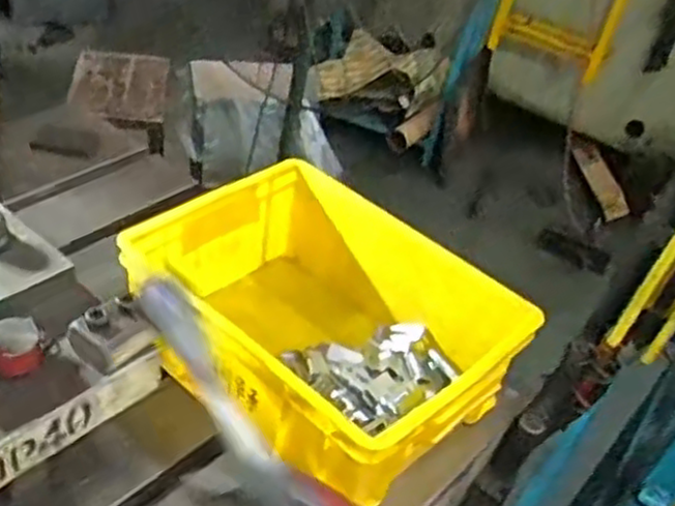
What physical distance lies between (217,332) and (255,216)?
24.7cm

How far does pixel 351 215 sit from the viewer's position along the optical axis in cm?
85.8

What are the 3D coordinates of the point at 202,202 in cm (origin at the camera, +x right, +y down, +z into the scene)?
(-14.9, -5.1, 81.2)

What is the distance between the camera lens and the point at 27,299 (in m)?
0.622

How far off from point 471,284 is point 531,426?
163 mm

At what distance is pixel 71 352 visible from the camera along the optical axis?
586 mm

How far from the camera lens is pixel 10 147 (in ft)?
3.432

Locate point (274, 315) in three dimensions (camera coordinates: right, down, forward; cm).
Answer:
(-7.8, 7.6, 88.6)

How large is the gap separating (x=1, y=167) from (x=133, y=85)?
0.916 meters

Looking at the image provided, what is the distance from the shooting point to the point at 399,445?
597 millimetres

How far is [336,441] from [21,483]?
278mm

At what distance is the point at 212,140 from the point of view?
7.795 feet

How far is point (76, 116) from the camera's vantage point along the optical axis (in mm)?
1069

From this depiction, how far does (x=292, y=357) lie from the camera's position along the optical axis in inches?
31.06

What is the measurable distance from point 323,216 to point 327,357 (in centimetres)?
17.6

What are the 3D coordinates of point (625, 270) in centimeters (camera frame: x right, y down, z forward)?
(96.4, 8.1, 274.2)

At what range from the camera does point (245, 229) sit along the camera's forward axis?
86.3 cm
